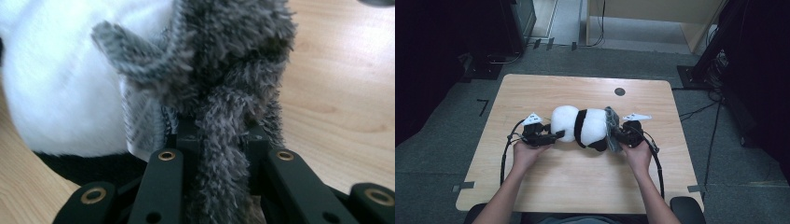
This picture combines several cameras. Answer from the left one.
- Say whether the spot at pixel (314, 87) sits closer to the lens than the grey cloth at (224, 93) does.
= no
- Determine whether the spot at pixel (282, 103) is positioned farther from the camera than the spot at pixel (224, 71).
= yes
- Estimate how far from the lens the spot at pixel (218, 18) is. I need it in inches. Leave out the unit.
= 2.9
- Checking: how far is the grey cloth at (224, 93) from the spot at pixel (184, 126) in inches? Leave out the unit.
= 0.8
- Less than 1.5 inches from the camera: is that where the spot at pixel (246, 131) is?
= no
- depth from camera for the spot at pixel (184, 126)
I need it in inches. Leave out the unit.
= 3.3
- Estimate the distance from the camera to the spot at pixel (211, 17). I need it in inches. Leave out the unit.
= 2.9
